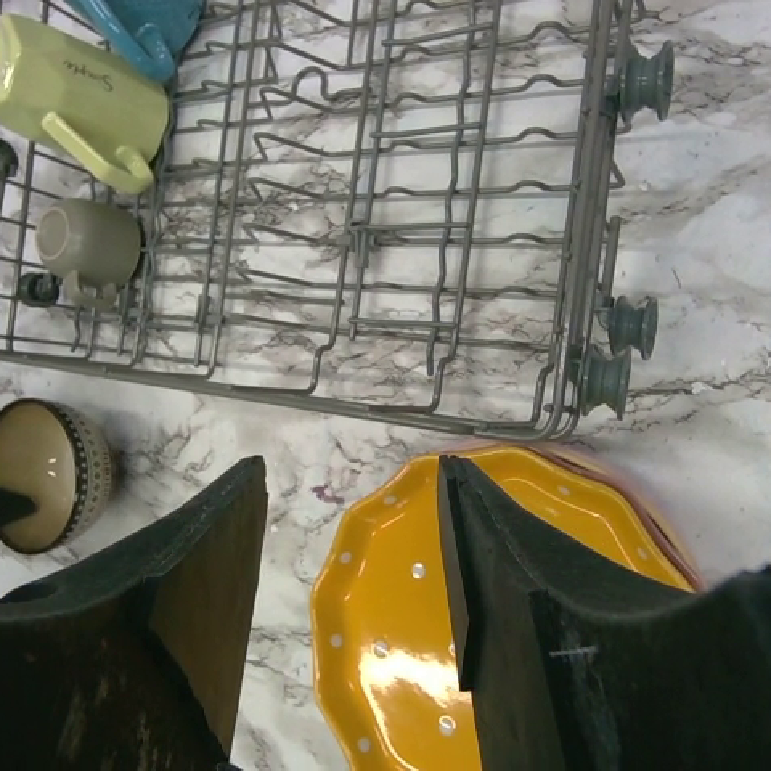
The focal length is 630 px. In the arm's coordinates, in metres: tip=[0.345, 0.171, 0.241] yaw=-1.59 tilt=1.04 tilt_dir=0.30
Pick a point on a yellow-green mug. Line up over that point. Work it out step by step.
Yellow-green mug: pixel (50, 87)
Spot straight below the gripper: (539, 458)
Error right in the picture ≈ -0.293 m
Error up in the picture ≈ 0.242 m
Picture right, in the arm's axes = (cos(yaw), sin(yaw)) = (cos(-1.59), sin(-1.59)) = (-0.019, -1.000)
Picture up, in the arm's axes = (-sin(yaw), cos(yaw)) = (1.000, -0.019)
Move = error right × picture right + error up × picture up = -0.293 × (-0.019, -1.000) + 0.242 × (1.000, -0.019) = (0.248, 0.288) m
Goal = tip + move = (0.345, 0.171) + (0.248, 0.288) = (0.593, 0.459) m
Length of the move = √(0.248² + 0.288²) = 0.380 m
Lined up before moving (within 0.02 m)? 0.380 ≥ 0.02, so no
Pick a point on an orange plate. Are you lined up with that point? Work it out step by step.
Orange plate: pixel (397, 710)
Spot straight below the gripper: (539, 458)
Error right in the picture ≈ -0.080 m
Error up in the picture ≈ -0.133 m
Picture right, in the arm's axes = (cos(yaw), sin(yaw)) = (cos(-1.59), sin(-1.59)) = (-0.019, -1.000)
Picture up, in the arm's axes = (-sin(yaw), cos(yaw)) = (1.000, -0.019)
Move = error right × picture right + error up × picture up = -0.080 × (-0.019, -1.000) + (-0.133) × (1.000, -0.019) = (-0.131, 0.083) m
Goal = tip + move = (0.345, 0.171) + (-0.131, 0.083) = (0.214, 0.254) m
Length of the move = √((-0.131)² + 0.083²) = 0.155 m
Lined up (within 0.02 m)? 0.155 ≥ 0.02, so no
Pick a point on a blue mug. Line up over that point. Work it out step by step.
Blue mug: pixel (146, 31)
Spot straight below the gripper: (539, 458)
Error right in the picture ≈ -0.264 m
Error up in the picture ≈ 0.303 m
Picture right, in the arm's axes = (cos(yaw), sin(yaw)) = (cos(-1.59), sin(-1.59)) = (-0.019, -1.000)
Picture up, in the arm's axes = (-sin(yaw), cos(yaw)) = (1.000, -0.019)
Move = error right × picture right + error up × picture up = -0.264 × (-0.019, -1.000) + 0.303 × (1.000, -0.019) = (0.308, 0.258) m
Goal = tip + move = (0.345, 0.171) + (0.308, 0.258) = (0.653, 0.429) m
Length of the move = √(0.308² + 0.258²) = 0.402 m
Lined up before moving (within 0.02 m)? 0.402 ≥ 0.02, so no
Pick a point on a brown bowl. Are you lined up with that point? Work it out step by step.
Brown bowl: pixel (47, 453)
Spot straight below the gripper: (539, 458)
Error right in the picture ≈ -0.376 m
Error up in the picture ≈ 0.005 m
Picture right, in the arm's axes = (cos(yaw), sin(yaw)) = (cos(-1.59), sin(-1.59)) = (-0.019, -1.000)
Picture up, in the arm's axes = (-sin(yaw), cos(yaw)) = (1.000, -0.019)
Move = error right × picture right + error up × picture up = -0.376 × (-0.019, -1.000) + 0.005 × (1.000, -0.019) = (0.012, 0.376) m
Goal = tip + move = (0.345, 0.171) + (0.012, 0.376) = (0.357, 0.547) m
Length of the move = √(0.012² + 0.376²) = 0.376 m
Lined up (within 0.02 m)? 0.376 ≥ 0.02, so no
